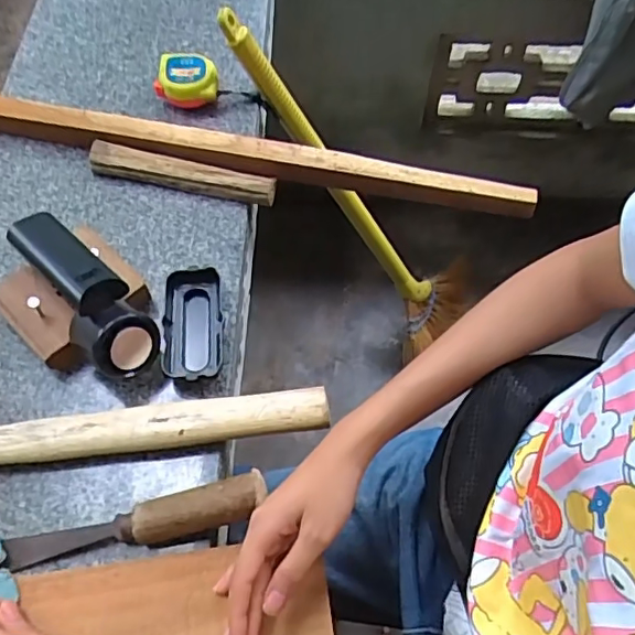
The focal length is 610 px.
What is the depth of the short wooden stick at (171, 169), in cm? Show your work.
Edge pixels: (89, 154), (274, 195)
Actual size ≈ 20.0 cm
Size in the image = sqrt((274 - 89)^2 + (195 - 154)^2) = 189 px
Depth = focal length * actual size / size in the image = 610 * 20.0 / 189 = 64.6 cm
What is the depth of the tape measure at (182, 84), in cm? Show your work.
Edge pixels: (154, 82), (219, 82)
Actual size ≈ 7.4 cm
Size in the image = 219 - 154 = 65 px
Depth = focal length * actual size / size in the image = 610 * 7.4 / 65 = 69.4 cm
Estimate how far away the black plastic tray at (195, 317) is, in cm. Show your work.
Edge pixels: (193, 270), (191, 381)
Actual size ≈ 10.2 cm
Size in the image = sqrt((193 - 191)^2 + (381 - 270)^2) = 111 px
Depth = focal length * actual size / size in the image = 610 * 10.2 / 111 = 56.1 cm
